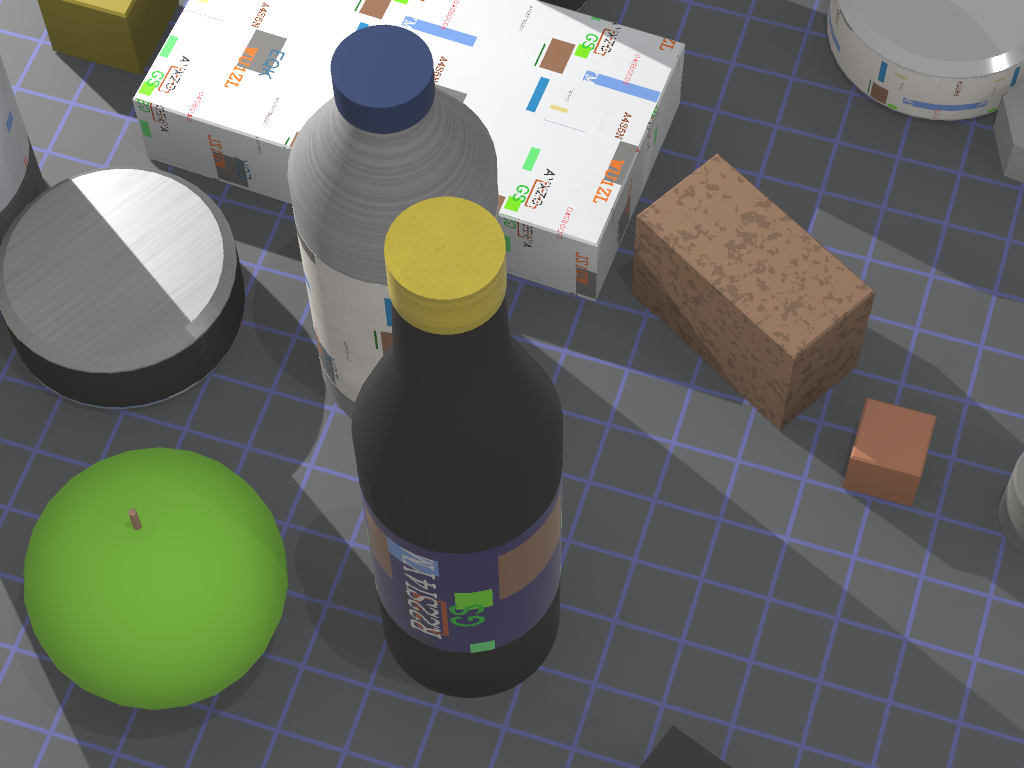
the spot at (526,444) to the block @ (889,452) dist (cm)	18.8
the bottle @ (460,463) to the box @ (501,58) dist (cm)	25.5
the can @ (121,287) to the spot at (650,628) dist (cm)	21.7
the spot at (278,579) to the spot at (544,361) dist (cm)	14.3
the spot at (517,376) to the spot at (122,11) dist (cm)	30.5
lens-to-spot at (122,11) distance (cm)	83.1
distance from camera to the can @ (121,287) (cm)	77.6
